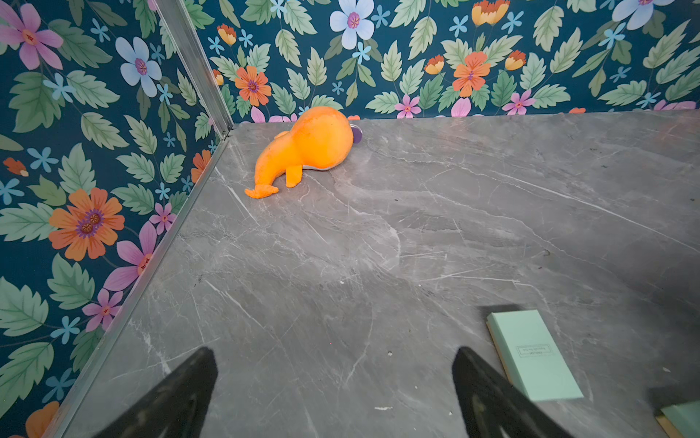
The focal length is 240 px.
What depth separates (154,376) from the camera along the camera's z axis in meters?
0.298

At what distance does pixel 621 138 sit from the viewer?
1.553ft

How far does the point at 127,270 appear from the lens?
0.421 meters

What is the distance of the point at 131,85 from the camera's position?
0.429 metres

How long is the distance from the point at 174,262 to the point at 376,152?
1.335 feet

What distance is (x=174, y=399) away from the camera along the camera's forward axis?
0.069 m

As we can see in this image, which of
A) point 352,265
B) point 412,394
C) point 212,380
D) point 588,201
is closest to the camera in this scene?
point 212,380

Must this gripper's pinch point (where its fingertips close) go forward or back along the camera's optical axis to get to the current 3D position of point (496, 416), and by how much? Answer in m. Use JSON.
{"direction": "back", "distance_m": 0.017}

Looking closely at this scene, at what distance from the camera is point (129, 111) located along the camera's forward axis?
426 mm

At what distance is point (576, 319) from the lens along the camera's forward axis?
0.296 metres

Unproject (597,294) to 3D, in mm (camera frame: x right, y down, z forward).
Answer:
(327, 88, 310)

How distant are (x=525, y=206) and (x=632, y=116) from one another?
36.8 cm

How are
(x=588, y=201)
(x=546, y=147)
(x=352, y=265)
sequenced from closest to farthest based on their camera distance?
(x=352, y=265)
(x=588, y=201)
(x=546, y=147)

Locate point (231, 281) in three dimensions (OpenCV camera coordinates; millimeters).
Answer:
(-158, 86, 365)

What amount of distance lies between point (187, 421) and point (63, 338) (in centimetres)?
42.9

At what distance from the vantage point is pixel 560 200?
39.8 centimetres

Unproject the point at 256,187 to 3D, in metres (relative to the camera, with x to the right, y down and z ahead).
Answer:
(-0.151, -0.056, 0.455)

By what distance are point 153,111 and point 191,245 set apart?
26.6cm

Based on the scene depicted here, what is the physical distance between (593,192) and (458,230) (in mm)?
240

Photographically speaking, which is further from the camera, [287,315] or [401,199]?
[401,199]

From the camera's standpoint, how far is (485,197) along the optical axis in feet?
1.367

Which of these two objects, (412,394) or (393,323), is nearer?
(412,394)

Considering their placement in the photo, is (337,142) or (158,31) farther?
(158,31)

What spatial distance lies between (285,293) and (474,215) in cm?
31.5

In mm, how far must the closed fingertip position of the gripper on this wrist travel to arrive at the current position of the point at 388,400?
222

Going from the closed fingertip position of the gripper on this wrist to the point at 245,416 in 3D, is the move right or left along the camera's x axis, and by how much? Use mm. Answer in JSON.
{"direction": "left", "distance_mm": 101}

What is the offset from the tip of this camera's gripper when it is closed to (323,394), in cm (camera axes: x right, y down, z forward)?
(-1.6, 13.1, 17.8)
